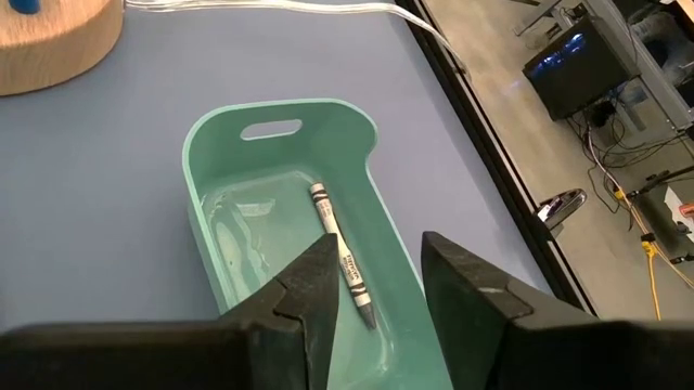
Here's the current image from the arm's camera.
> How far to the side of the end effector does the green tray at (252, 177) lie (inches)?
left: 2.6 in
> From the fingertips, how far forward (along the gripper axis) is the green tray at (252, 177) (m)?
0.102 m
